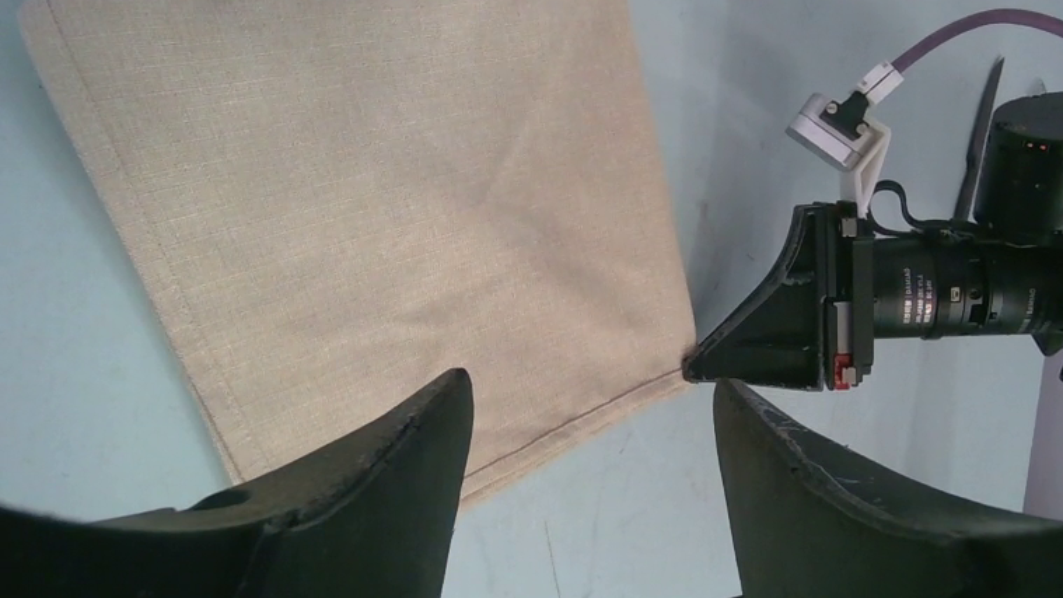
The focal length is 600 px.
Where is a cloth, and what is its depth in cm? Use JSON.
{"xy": [369, 150], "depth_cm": 26.6}
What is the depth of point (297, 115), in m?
0.248
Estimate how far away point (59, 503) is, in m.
0.216
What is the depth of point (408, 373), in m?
0.285
